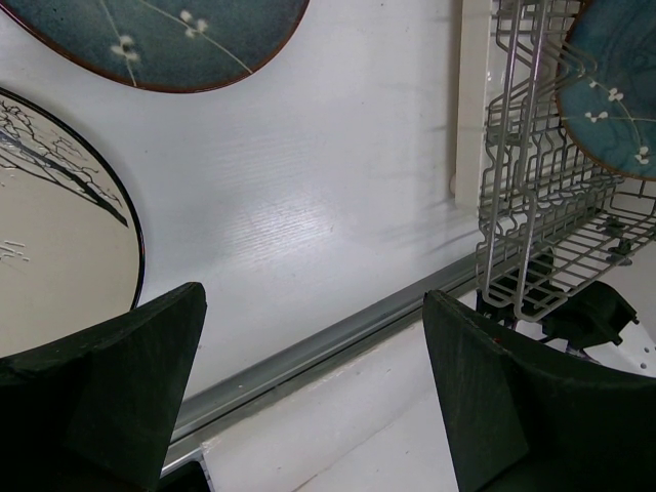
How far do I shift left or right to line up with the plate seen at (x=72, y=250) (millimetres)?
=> Just about 159 millimetres left.
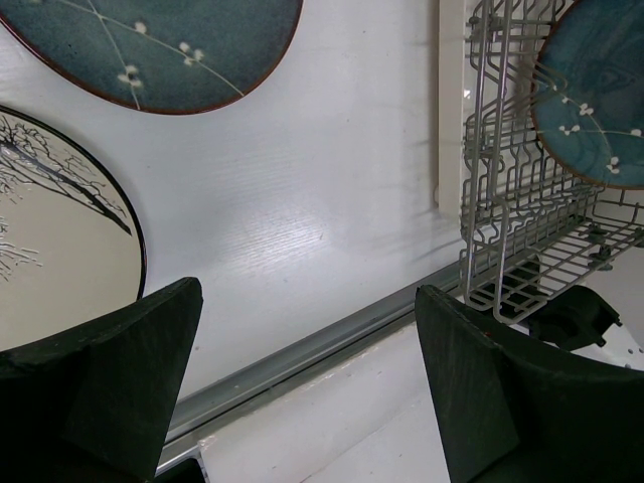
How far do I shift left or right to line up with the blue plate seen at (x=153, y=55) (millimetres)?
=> Just about 111 millimetres left.
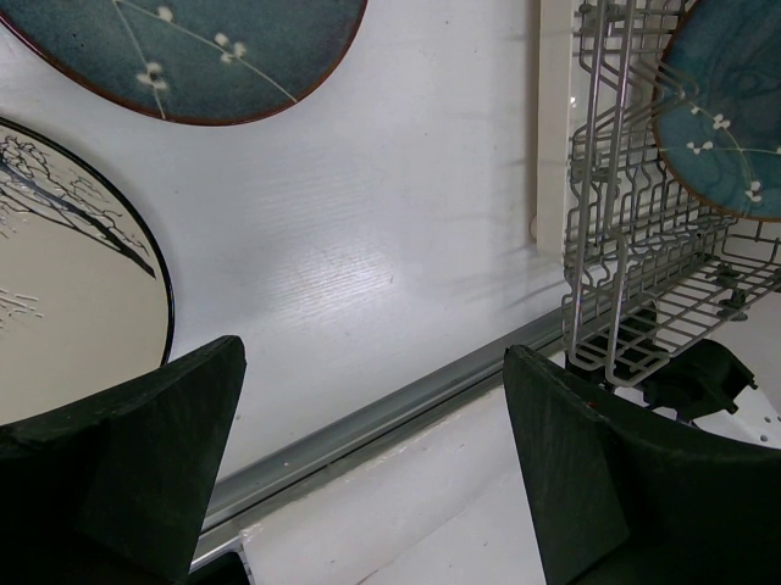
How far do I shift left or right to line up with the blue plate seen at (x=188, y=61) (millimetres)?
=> Just about 105 millimetres left.
